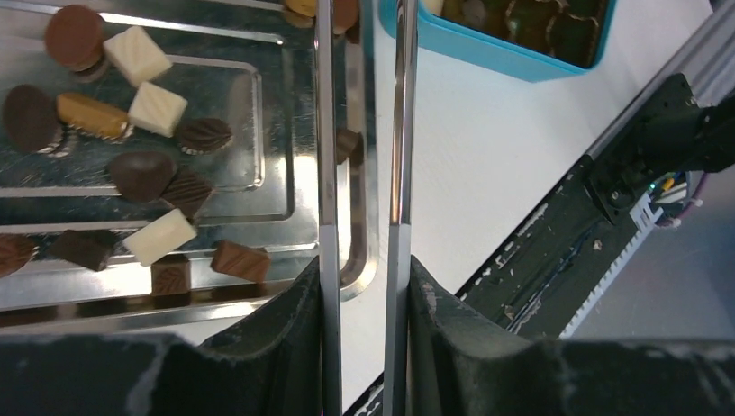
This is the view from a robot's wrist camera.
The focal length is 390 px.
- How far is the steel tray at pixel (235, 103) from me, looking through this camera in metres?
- 0.269 m
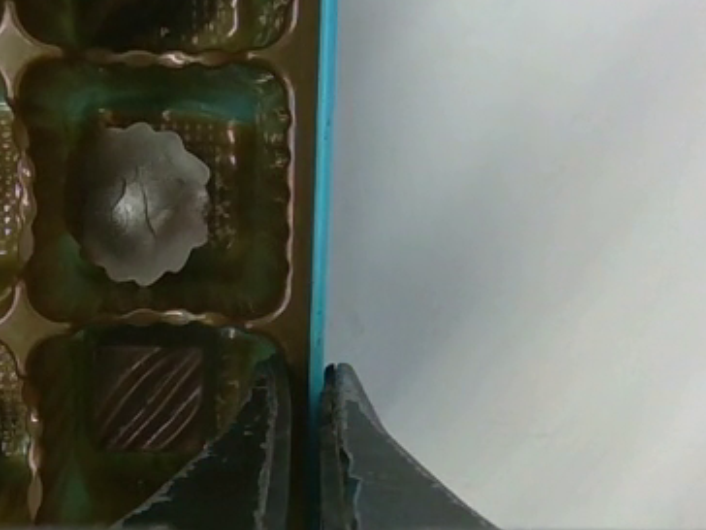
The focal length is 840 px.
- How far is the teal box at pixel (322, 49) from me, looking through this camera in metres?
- 0.122 m
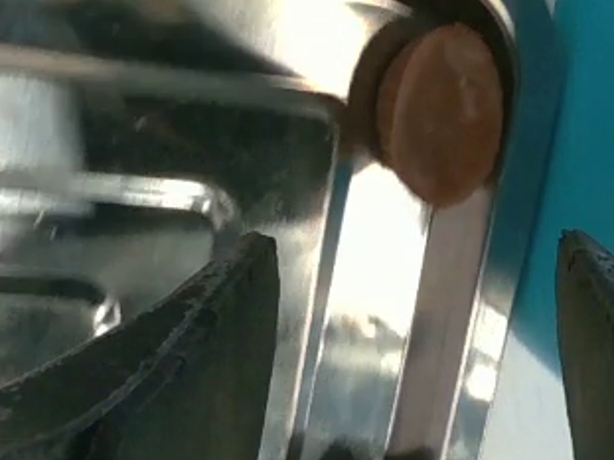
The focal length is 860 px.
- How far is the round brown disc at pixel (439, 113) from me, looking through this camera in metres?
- 0.172 m
